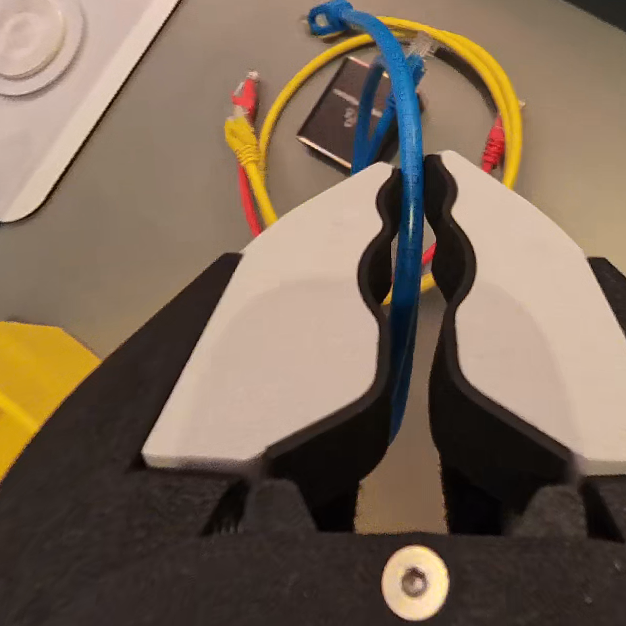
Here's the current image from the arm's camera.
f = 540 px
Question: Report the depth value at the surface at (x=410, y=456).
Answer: 30.2 centimetres

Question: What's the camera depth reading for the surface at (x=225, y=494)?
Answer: 6.8 centimetres

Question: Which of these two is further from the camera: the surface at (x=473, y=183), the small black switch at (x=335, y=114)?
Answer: the small black switch at (x=335, y=114)

